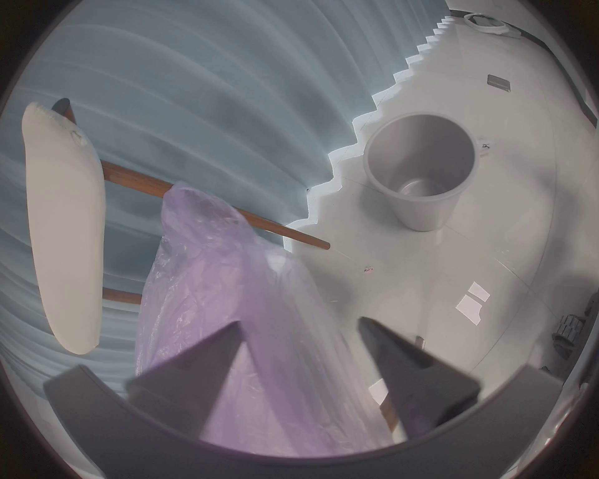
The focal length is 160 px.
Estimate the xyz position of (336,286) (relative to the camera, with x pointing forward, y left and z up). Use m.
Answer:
(0.554, -0.131, -0.161)

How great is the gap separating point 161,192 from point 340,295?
0.563 m

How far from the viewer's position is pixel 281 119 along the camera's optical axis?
419 millimetres

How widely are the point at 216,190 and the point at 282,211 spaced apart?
255mm

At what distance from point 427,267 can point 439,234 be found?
0.336ft

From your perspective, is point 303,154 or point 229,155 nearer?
point 229,155

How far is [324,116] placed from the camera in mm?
499

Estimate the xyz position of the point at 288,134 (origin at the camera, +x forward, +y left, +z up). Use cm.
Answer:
(43.2, 3.5, 32.1)

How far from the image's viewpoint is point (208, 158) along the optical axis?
1.190 feet

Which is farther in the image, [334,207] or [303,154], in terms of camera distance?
[334,207]

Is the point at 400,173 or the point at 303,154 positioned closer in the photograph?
the point at 400,173

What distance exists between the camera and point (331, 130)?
0.559 meters

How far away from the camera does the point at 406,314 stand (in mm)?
382

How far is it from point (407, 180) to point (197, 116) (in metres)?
0.675

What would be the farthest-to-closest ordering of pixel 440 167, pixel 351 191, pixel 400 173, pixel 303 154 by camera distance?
pixel 351 191 > pixel 303 154 > pixel 400 173 > pixel 440 167

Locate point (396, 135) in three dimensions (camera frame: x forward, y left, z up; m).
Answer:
(0.315, -0.237, 0.258)

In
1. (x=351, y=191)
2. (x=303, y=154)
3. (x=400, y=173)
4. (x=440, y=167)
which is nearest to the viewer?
(x=440, y=167)

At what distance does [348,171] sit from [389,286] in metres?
0.481

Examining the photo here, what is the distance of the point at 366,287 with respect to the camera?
0.485 meters

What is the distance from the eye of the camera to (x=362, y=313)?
473 mm

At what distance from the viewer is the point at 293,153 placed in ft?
1.662

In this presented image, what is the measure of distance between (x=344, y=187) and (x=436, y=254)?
42.3 cm

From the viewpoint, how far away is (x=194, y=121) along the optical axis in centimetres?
33.6
